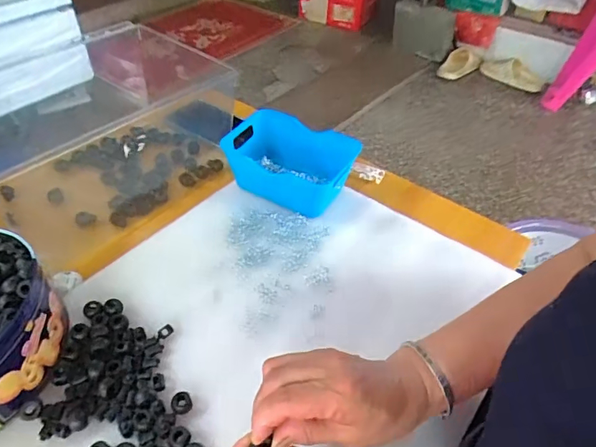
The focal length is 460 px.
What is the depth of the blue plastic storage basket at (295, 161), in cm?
56.1
